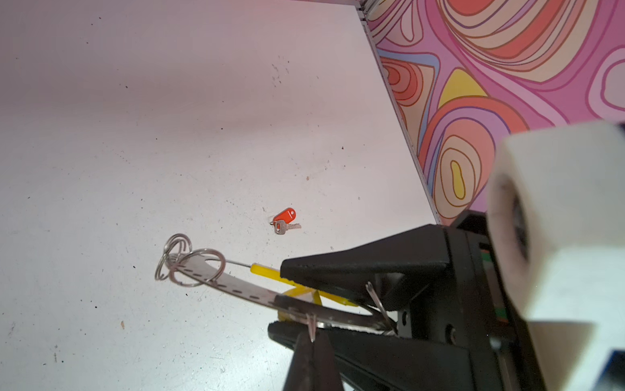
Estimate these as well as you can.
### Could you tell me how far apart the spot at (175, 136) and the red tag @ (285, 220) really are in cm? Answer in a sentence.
The segment joining the spot at (175, 136) and the red tag @ (285, 220) has a length of 22.5 cm.

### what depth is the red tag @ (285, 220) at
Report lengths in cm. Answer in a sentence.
The z-distance from the camera to the red tag @ (285, 220) is 49.5 cm.

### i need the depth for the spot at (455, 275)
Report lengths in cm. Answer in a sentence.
From where the picture was taken, the spot at (455, 275) is about 11.4 cm away.

